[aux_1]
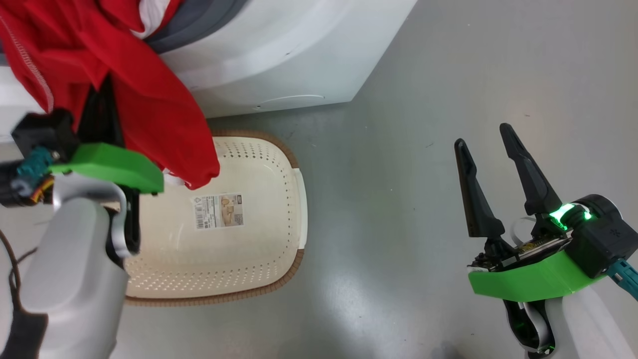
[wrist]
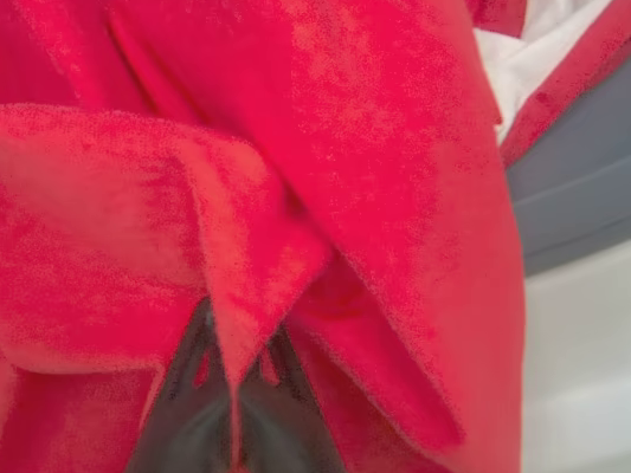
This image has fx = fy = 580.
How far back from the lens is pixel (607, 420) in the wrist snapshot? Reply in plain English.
From where the picture was taken, pixel (607, 420) in the wrist snapshot is about 0.188 metres away.
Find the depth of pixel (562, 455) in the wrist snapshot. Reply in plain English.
The camera sees pixel (562, 455) in the wrist snapshot at a depth of 0.193 metres.
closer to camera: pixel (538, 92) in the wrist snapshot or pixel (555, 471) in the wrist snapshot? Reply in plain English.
Of pixel (538, 92) in the wrist snapshot and pixel (555, 471) in the wrist snapshot, the camera is closer to pixel (538, 92) in the wrist snapshot.
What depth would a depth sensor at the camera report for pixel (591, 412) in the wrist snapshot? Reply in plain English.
Pixel (591, 412) in the wrist snapshot is at a depth of 0.189 metres.
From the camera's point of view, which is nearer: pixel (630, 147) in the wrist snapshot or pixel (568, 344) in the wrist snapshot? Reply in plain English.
Comparing how far pixel (630, 147) in the wrist snapshot and pixel (568, 344) in the wrist snapshot are from the camera, the nearer is pixel (630, 147) in the wrist snapshot.
